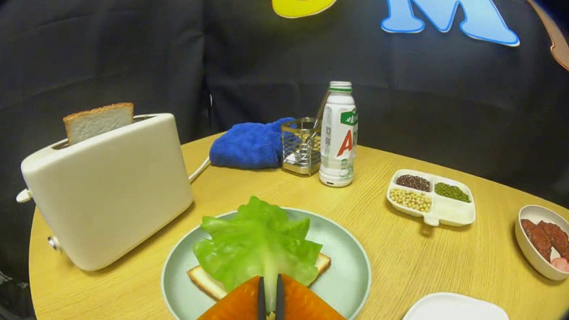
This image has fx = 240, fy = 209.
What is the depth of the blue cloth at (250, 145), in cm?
53.0
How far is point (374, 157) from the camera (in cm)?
55.5
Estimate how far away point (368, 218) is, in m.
0.33
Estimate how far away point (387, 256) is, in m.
0.25
